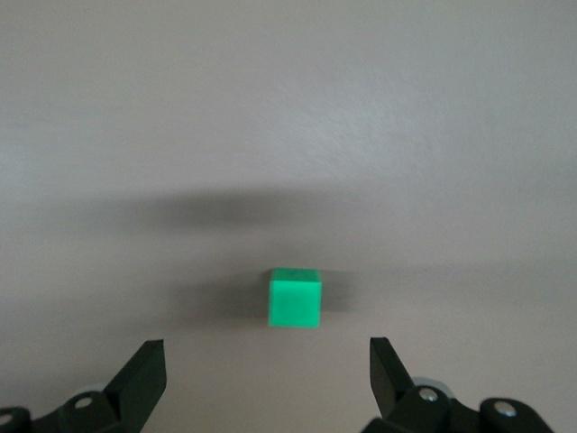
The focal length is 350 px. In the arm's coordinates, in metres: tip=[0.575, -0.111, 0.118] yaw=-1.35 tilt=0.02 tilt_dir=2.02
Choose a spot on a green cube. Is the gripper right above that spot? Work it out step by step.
Green cube: pixel (295, 288)
Spot straight below the gripper: (277, 287)
Offset right in the picture: about 0.013 m
Offset up in the picture: about -0.001 m
Picture right, in the arm's axes = (cos(yaw), sin(yaw)) = (cos(-1.35), sin(-1.35)) = (0.219, -0.976)
Picture up, in the arm's axes = (-sin(yaw), cos(yaw)) = (0.976, 0.219)
Move = offset right * picture right + offset up * picture up = 0.013 * (0.219, -0.976) + (-0.001) * (0.976, 0.219) = (0.002, -0.013) m
Goal = tip + move = (0.575, -0.111) + (0.002, -0.013) = (0.577, -0.124) m
Length of the move = sqrt(0.002^2 + (-0.013)^2) = 0.013 m
Lined up (within 0.02 m)? 0.013 < 0.02, so yes
